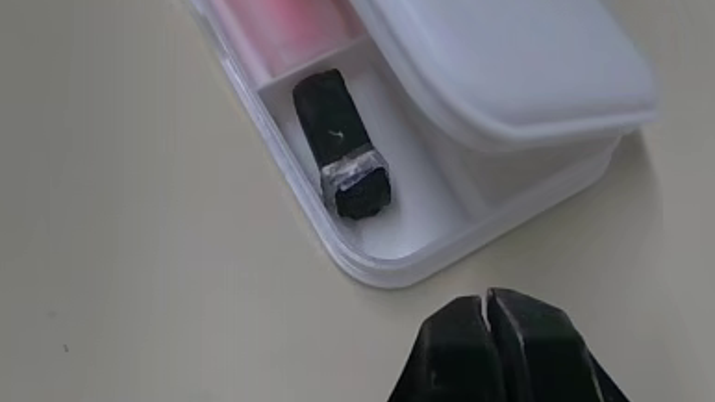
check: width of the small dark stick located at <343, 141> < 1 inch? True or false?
true

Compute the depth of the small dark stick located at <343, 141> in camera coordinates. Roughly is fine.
Estimated at 0.19 meters.

